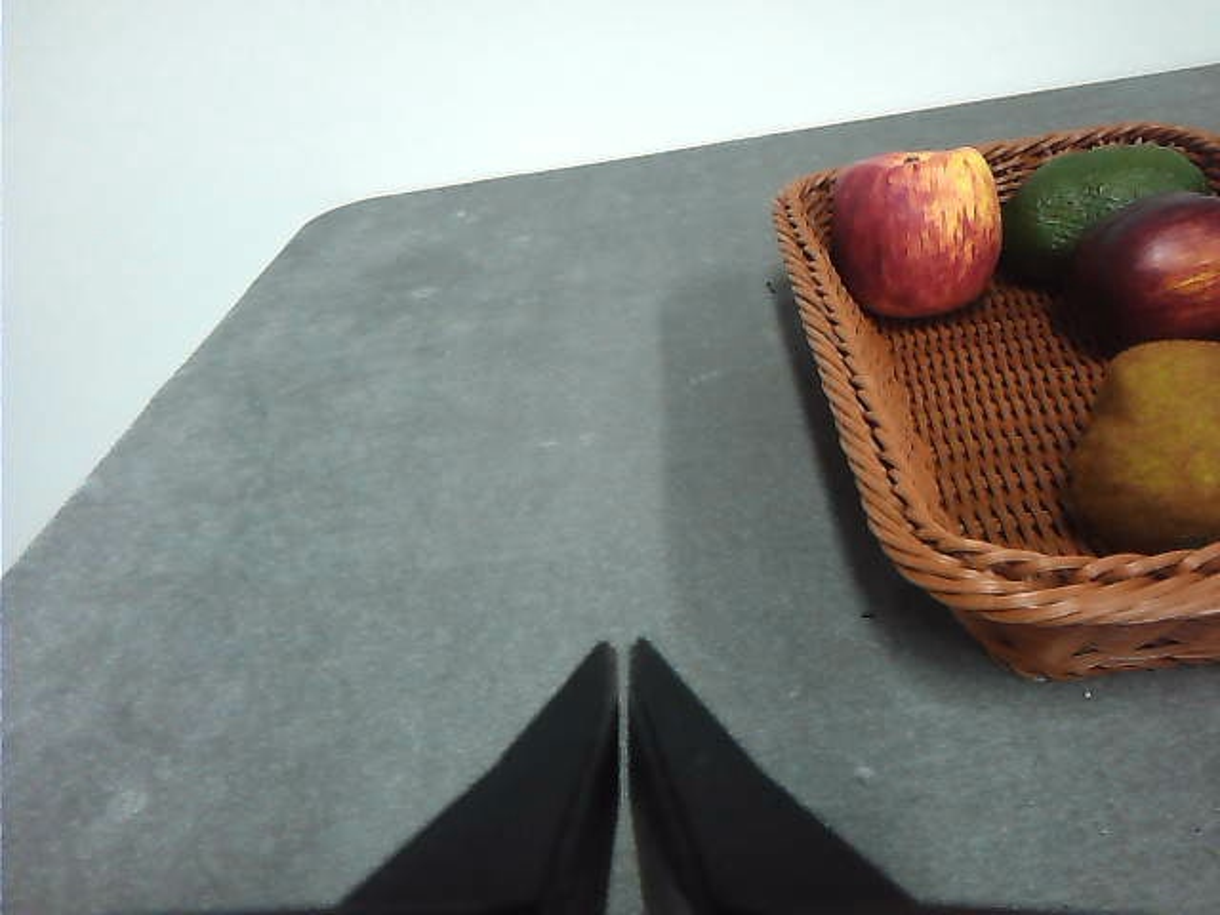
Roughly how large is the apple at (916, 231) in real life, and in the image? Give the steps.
Physical span ≈ 6.8 cm
Endpoints: (832, 231), (999, 231)
Span in pixels = 999 − 832 = 167 px
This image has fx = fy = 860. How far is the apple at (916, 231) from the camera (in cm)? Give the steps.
Distance from the camera = focal length × physical span ÷ span in pixels = 860 × 6.8 ÷ 167 = 35.0 cm
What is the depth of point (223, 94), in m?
0.678
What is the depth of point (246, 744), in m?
0.268
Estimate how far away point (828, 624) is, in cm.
27.0
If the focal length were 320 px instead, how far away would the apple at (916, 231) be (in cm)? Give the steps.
Distance from the camera = focal length × physical span ÷ span in pixels = 320 × 6.8 ÷ 167 = 13.0 cm
